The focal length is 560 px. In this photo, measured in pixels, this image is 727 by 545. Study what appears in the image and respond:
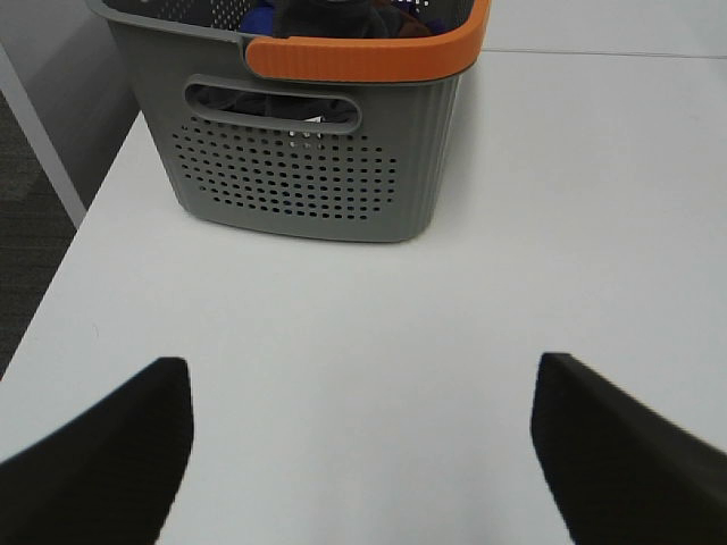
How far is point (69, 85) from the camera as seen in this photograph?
0.613 meters

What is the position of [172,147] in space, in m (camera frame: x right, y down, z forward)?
(-0.144, -0.077, 0.427)

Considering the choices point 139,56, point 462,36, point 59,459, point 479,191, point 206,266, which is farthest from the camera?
point 479,191

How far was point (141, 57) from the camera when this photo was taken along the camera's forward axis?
1.194 ft

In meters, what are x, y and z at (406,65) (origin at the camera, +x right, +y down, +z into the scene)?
(0.026, -0.108, 0.333)

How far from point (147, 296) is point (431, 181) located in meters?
0.241

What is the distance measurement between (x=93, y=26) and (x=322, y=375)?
19.61 inches

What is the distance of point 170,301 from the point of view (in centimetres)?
44.1

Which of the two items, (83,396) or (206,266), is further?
(206,266)

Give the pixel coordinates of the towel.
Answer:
(336, 15)

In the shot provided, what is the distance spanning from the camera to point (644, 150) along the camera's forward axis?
22.39 inches

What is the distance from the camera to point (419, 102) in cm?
36.1

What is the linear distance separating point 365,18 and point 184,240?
0.269m

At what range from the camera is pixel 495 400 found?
0.387 m

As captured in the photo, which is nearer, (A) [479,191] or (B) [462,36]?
(B) [462,36]

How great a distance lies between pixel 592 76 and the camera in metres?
0.660

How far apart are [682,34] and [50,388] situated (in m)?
0.801

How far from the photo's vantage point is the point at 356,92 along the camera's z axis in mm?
353
